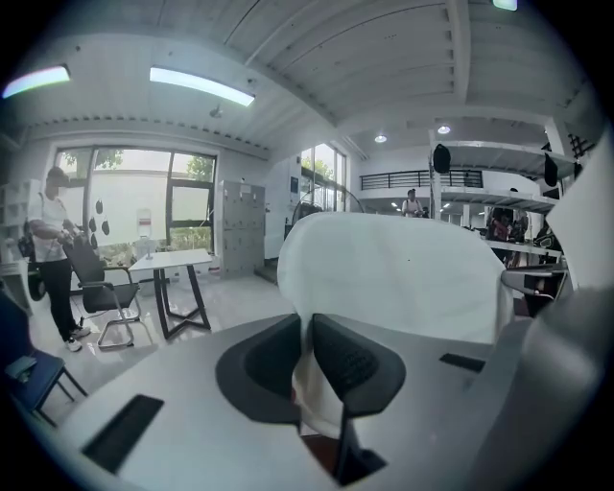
Q: The spot at [389, 157] is how far from the spot at pixel [404, 272] in feet? Digits only.
A: 33
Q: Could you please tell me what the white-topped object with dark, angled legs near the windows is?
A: It is a table.
Q: Figure out whether the spot at [298, 197] or the spot at pixel [404, 272] is nearer the camera.
A: spot at pixel [404, 272]
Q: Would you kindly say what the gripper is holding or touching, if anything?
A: The black gripper fingers appear to be gripping or touching a large, smooth, whitish piece of material.
Q: From the camera's point of view, is the spot at [384, 137] or the spot at [238, 228] farther away?
A: spot at [384, 137]
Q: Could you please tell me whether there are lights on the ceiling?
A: Yes, there are.
